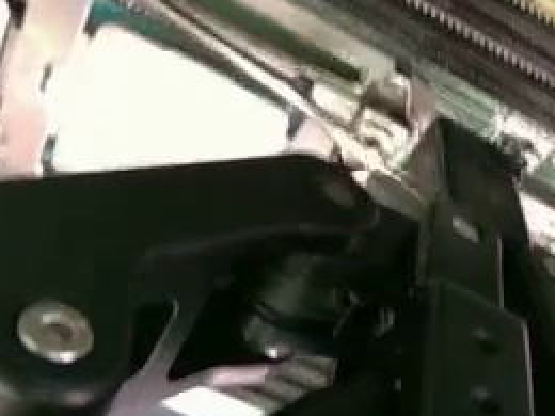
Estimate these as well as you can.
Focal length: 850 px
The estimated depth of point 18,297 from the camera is 7.5 cm.
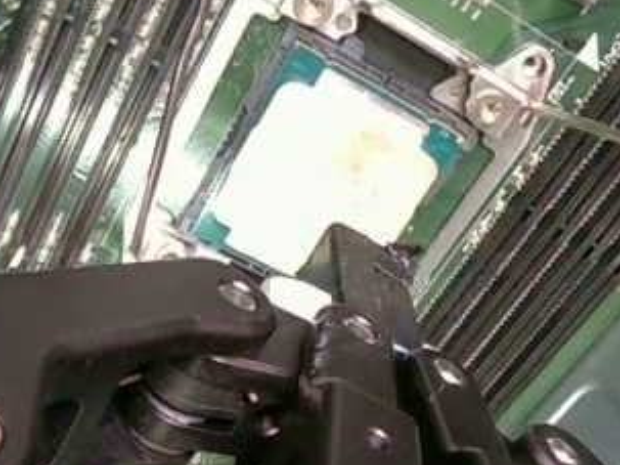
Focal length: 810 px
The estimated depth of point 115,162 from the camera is 19.6 cm.
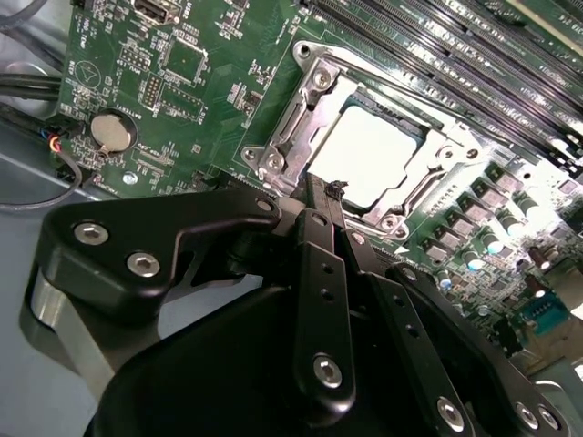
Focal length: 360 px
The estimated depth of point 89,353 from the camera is 6.5 cm.
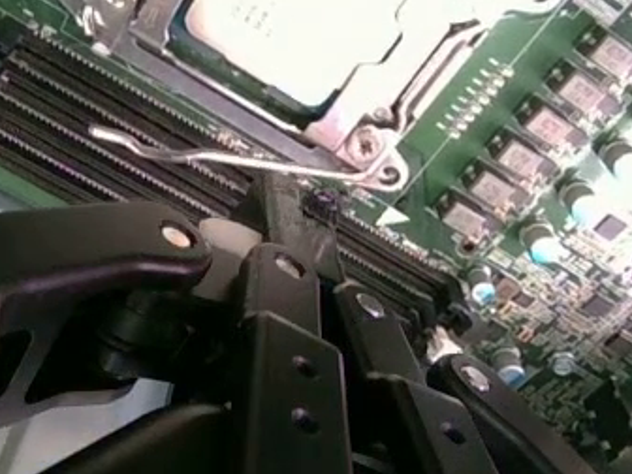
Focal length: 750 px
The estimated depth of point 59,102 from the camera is 18.3 cm.
